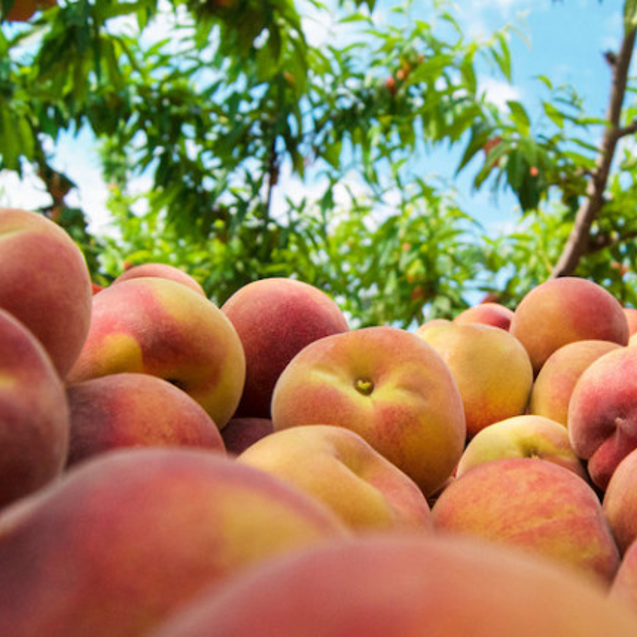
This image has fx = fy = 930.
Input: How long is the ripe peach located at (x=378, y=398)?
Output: 80 millimeters.
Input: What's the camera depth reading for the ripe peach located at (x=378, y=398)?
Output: 388 millimeters.
